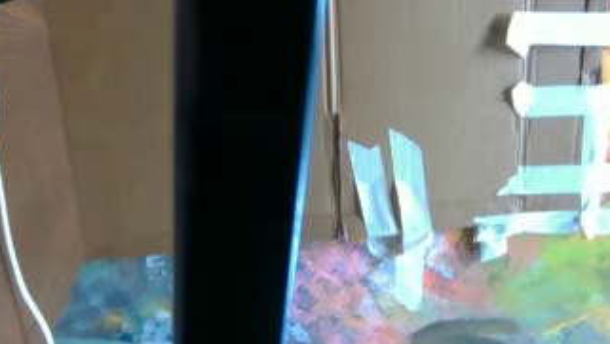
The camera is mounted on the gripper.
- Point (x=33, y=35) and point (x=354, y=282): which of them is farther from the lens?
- point (x=354, y=282)
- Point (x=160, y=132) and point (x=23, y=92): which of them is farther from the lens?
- point (x=160, y=132)
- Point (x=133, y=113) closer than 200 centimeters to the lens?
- yep
